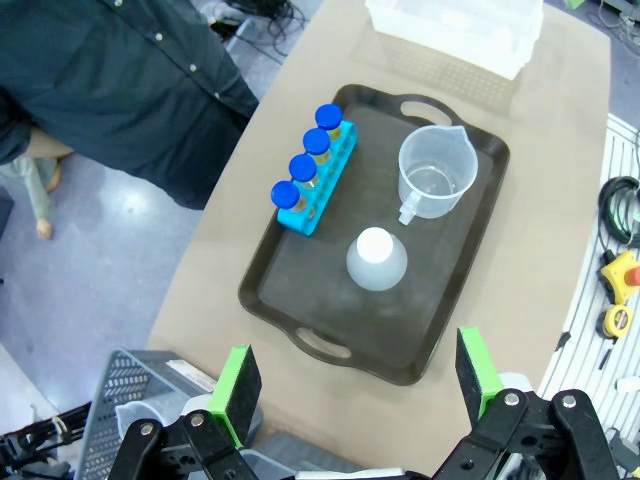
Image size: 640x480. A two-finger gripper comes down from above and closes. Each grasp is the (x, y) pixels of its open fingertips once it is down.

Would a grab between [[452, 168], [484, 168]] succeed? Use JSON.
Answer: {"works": true}

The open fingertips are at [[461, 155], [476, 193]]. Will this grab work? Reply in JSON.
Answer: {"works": false, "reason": "finger_hits_object"}

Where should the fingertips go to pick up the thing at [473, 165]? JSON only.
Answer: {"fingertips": [[434, 222], [435, 188]]}

